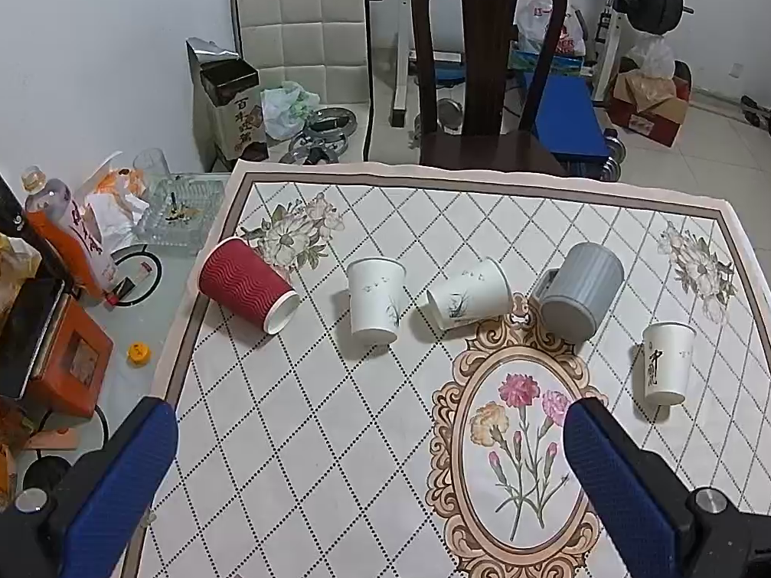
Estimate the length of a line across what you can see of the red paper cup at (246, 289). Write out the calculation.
Real size ≈ 7.4 cm
Edge pixels: (232, 311), (265, 262)
Size in pixels = √((265 - 232)² + (311 - 262)²) = 59 px
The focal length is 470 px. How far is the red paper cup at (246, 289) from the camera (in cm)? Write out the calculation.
Depth = focal length · real size / size in pixels = 470 · 7.4 / 59 = 58.9 cm
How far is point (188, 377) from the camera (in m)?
0.557
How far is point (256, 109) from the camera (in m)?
1.169
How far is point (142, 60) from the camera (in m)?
0.864
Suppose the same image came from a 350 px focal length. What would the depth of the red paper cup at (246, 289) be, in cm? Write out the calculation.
Depth = focal length · real size / size in pixels = 350 · 7.4 / 59 = 43.9 cm
